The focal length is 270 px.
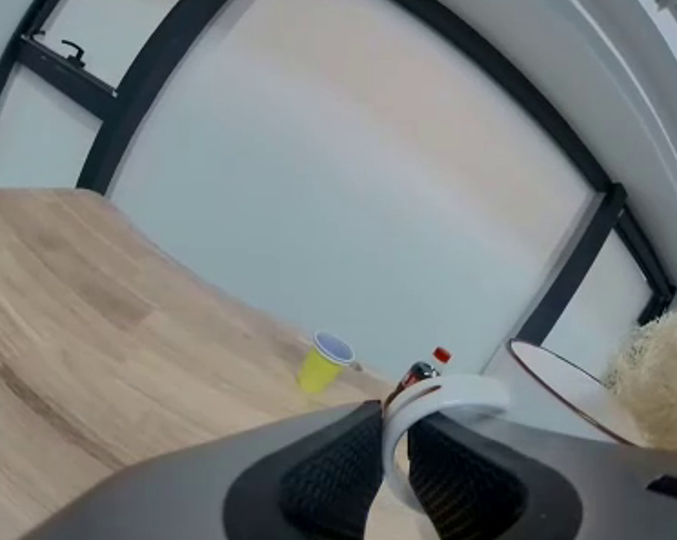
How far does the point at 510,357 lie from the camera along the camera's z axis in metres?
0.095

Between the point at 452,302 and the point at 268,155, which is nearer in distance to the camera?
the point at 268,155

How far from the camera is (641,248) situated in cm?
84.3

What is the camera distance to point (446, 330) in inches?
38.41

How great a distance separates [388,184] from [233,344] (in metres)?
0.662

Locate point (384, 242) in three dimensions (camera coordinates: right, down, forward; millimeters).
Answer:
(151, -91, 899)

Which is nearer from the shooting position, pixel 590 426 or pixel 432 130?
pixel 590 426

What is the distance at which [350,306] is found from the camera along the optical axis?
3.103ft

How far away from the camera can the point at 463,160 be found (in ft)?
2.748

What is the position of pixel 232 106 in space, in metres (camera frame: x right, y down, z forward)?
(-0.354, -0.515, 0.806)

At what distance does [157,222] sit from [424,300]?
3.158ft

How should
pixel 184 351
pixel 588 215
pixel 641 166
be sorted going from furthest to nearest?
pixel 588 215 > pixel 641 166 > pixel 184 351

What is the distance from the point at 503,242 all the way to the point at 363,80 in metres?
0.753

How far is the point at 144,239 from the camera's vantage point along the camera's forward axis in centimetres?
55.5

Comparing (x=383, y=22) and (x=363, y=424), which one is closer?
(x=363, y=424)

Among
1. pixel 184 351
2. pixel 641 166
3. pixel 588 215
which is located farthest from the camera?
pixel 588 215

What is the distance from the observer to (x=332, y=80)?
788mm

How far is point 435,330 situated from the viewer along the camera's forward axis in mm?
974

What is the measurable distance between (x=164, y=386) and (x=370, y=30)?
3.516 feet

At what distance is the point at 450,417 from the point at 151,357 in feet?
1.189

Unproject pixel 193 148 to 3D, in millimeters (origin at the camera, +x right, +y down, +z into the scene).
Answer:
(-477, -387, 832)

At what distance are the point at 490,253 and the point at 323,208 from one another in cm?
62.0

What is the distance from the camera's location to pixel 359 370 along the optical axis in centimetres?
59.0
